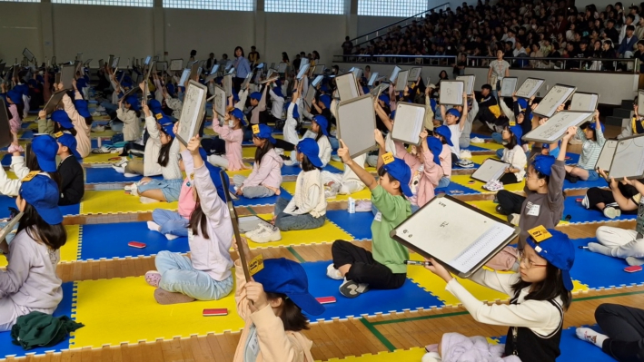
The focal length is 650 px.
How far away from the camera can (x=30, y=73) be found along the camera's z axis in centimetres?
2344

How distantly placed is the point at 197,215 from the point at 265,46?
28.9 m

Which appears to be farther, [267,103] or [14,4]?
[14,4]

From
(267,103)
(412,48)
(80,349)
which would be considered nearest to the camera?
(80,349)

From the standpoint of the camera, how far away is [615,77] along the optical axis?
1736 centimetres

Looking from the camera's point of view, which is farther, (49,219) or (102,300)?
(102,300)

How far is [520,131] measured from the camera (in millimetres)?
11094

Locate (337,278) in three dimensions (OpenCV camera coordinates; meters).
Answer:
(0.15, 0.93, 6.23)

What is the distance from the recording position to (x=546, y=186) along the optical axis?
6.05 m

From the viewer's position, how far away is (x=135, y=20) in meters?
31.1

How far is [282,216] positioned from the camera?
7863 mm

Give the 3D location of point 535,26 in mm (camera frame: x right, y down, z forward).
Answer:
(7462, -5398, 22703)

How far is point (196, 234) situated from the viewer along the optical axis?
5.44 m

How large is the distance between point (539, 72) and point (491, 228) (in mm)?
17397

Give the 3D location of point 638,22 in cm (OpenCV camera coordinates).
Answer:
(916, -461, 1883)

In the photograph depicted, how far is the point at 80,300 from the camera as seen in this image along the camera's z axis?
5.61 m

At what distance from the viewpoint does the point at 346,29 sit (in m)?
34.3

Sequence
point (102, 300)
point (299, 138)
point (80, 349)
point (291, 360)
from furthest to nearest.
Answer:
point (299, 138) → point (102, 300) → point (80, 349) → point (291, 360)

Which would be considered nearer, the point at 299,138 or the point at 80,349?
the point at 80,349

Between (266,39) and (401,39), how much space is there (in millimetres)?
7152

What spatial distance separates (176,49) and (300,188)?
26099 millimetres

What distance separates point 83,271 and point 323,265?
7.80 feet

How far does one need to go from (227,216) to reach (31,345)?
1742mm
